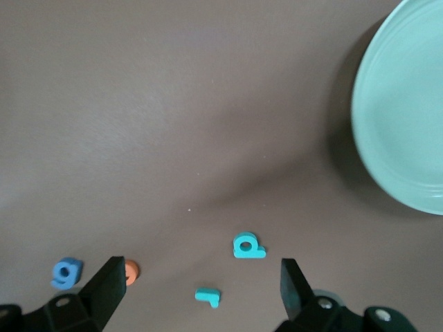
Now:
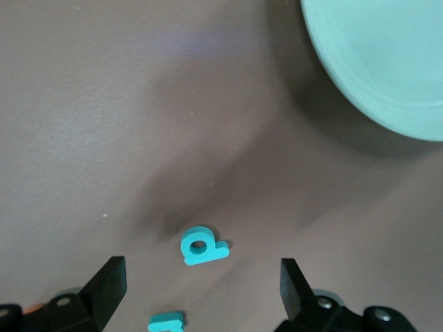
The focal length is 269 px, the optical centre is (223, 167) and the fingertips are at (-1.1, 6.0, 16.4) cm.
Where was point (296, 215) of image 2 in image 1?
[318, 240]
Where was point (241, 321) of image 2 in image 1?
[260, 309]
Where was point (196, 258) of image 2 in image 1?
[242, 253]
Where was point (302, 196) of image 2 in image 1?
[325, 227]
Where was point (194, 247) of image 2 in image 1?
[242, 245]
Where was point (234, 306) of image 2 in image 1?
[258, 296]
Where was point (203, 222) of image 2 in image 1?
[252, 230]
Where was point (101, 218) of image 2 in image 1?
[185, 211]
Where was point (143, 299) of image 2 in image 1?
[196, 274]
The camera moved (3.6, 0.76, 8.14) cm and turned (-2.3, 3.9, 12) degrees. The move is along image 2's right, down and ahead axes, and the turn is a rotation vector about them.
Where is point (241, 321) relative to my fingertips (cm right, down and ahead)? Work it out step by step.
Same point in image 1: (260, 309)
Lens distortion: small
With the camera's turn undone = (260, 309) rotated by (2.3, -3.9, -12) degrees = (268, 286)
Parallax in y = 286 - 321 = -35 px
Pixels from centre = 286 - 167 = 119 px
Depth = (focal length · move down - pixels from centre · move ahead) / parallax = (269 · 0.76 - 119 · 8.14) / (-35) = (204.44 - 968.66) / (-35) = -764.22 / (-35) = 21.8 cm
Right of the camera ≈ 1.5 cm
Down from the camera ≈ 12.7 cm
Offset = (right, down, depth) - fingertips = (1.5, 12.7, 21.8) - (-1.1, 6.0, 16.4) = (2.6, 6.7, 5.4) cm
Between the fingers? no
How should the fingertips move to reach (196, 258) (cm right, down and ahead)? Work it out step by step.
Same point in image 1: (242, 253)
Lens distortion: small
With the camera's turn undone = (242, 253) rotated by (2.3, -3.9, -12) degrees = (240, 237)
Parallax in x = 240 - 196 = 44 px
Pixels from centre = 240 - 223 = 17 px
Depth = (focal length · move right - pixels from centre · move ahead) / parallax = (269 · 3.6 - 17 · 8.14) / 44 = (968.4 - 138.38) / 44 = 830.02 / 44 = 18.9 cm
Right of the camera = (x - centre x) · depth / focal length = (196 - 223) · 18.9 / 269 = -1.9 cm
Down from the camera = (y - centre y) · depth / focal length = (258 - 167) · 18.9 / 269 = 6.4 cm
Offset = (right, down, depth) - fingertips = (-1.9, 6.4, 18.9) - (-1.1, 6.0, 16.4) = (-0.8, 0.4, 2.5) cm
Between the fingers? no
